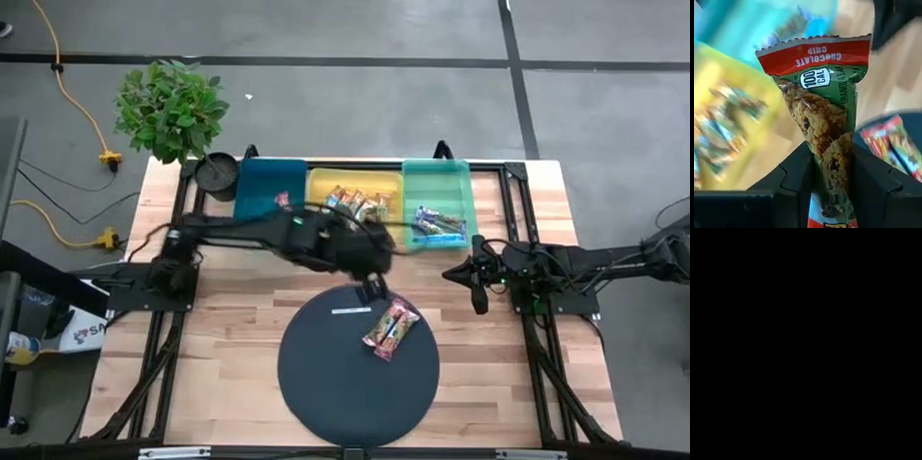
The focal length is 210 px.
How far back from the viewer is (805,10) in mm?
432

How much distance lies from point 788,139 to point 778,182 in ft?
1.049

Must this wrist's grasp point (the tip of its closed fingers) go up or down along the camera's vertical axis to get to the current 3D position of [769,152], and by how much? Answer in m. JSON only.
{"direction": "down", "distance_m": 0.052}

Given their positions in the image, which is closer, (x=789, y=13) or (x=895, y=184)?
(x=895, y=184)

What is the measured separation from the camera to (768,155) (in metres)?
0.376

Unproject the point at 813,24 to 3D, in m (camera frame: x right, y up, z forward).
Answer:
(0.011, 0.176, 0.402)

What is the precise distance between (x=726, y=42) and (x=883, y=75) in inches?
13.34

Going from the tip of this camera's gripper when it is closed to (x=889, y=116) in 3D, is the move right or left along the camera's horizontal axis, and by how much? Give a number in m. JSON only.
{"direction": "right", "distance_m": 0.134}

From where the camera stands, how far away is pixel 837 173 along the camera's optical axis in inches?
3.38

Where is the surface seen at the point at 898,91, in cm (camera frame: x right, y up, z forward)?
(16.9, 4.2, 37.6)

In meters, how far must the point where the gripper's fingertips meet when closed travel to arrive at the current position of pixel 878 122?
0.279

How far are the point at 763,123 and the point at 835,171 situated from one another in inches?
12.25

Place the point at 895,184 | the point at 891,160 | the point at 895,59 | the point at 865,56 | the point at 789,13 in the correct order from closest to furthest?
the point at 895,184 → the point at 865,56 → the point at 891,160 → the point at 895,59 → the point at 789,13

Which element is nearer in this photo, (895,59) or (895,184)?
(895,184)

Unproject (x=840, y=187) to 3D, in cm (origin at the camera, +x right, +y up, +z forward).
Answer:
(1.4, -3.2, 8.8)

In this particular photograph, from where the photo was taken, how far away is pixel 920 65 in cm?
38.5

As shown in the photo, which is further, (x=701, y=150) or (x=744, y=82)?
(x=744, y=82)

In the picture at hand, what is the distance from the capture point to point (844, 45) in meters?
0.081

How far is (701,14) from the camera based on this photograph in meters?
0.416

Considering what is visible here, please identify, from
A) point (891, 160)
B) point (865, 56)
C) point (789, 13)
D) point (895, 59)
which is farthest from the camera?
point (789, 13)

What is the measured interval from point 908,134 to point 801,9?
1.079 feet

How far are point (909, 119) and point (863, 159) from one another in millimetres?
320

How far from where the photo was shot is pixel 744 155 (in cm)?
35.9

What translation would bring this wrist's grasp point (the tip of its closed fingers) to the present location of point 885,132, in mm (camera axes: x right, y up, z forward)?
(120, -12, 238)

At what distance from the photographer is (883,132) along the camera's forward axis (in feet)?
1.139

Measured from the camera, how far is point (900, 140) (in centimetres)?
33.7
